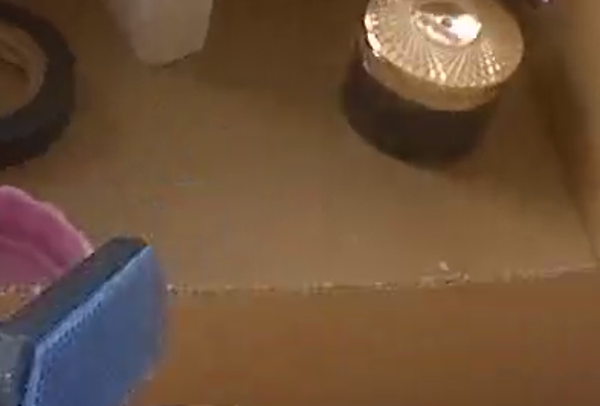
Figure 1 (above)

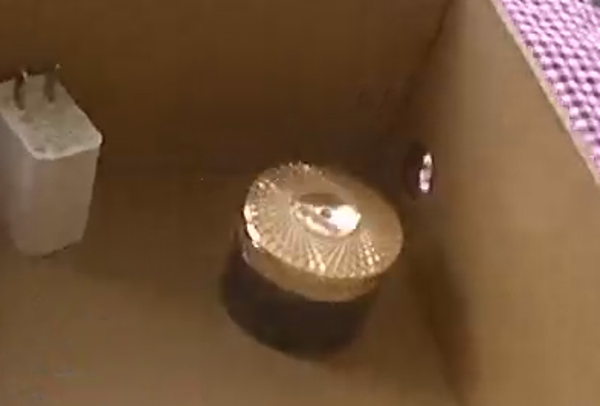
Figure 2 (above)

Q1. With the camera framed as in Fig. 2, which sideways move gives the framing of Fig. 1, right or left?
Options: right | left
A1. left

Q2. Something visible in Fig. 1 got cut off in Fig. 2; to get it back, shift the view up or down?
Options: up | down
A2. down

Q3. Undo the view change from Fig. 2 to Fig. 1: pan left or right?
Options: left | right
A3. right

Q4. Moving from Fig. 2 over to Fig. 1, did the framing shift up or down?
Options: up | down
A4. down

